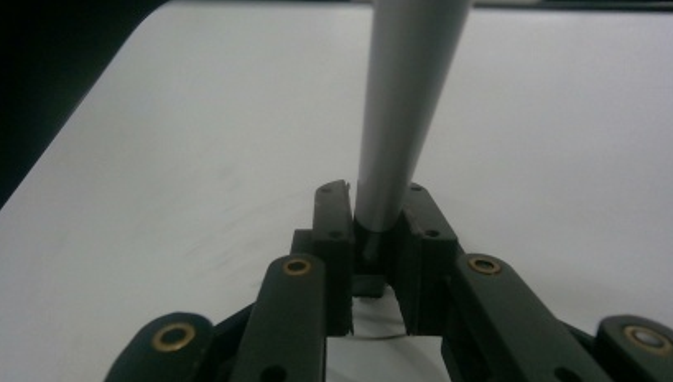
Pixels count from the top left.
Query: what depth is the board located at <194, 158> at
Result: The camera is 7.7 in from the board located at <194, 158>.
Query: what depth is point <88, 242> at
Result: The camera is 7.5 in from point <88, 242>.
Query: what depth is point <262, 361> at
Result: The camera is 2.0 in from point <262, 361>.
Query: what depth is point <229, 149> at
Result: The camera is 7.6 in from point <229, 149>.
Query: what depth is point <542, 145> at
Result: The camera is 6.8 in from point <542, 145>.
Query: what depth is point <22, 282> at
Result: The camera is 7.7 in from point <22, 282>.
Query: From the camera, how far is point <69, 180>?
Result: Around 8.8 in.
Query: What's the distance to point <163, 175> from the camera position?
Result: I'd say 7.7 in.
